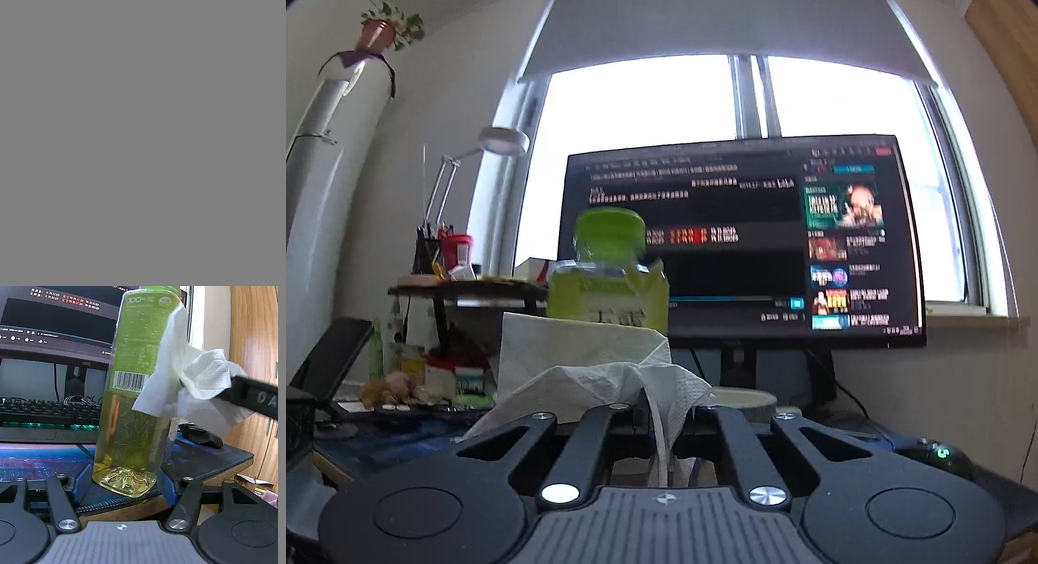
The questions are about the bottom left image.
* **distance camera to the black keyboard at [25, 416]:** 21 centimeters.
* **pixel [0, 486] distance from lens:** 11 centimeters.
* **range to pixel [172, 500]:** 10 centimeters.
